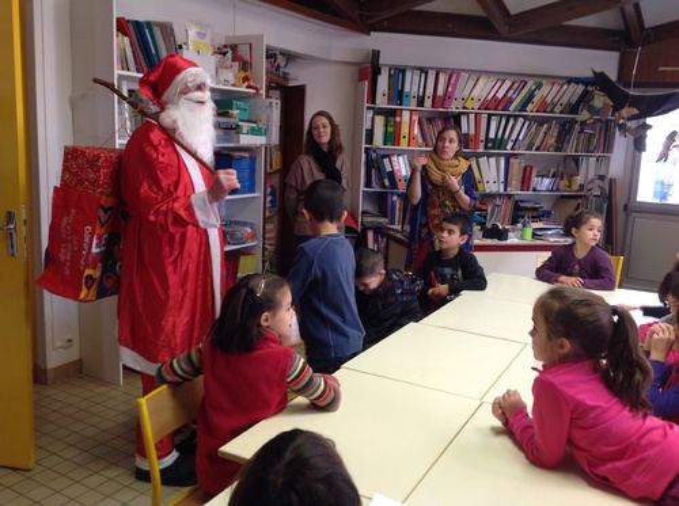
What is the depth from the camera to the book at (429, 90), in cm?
523.4
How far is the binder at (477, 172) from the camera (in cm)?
537.3
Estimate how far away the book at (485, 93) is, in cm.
529.7
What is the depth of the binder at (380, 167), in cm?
528.1
